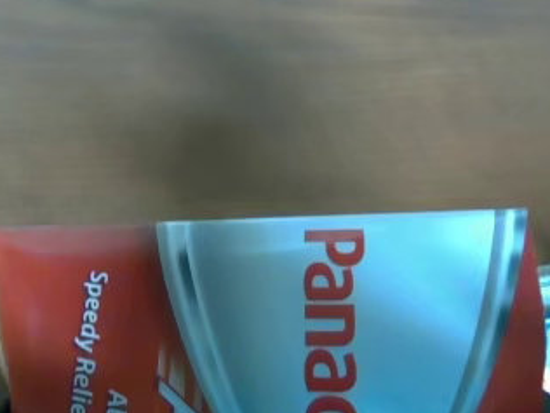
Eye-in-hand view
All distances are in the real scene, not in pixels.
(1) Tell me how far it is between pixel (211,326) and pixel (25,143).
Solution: Approx. 26.7 cm.
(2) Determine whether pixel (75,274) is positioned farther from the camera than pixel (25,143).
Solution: No.
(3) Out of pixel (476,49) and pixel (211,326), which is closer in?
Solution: Pixel (211,326).
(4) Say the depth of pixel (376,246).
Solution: Approx. 7.6 cm.
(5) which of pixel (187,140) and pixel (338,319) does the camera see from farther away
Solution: Pixel (187,140).
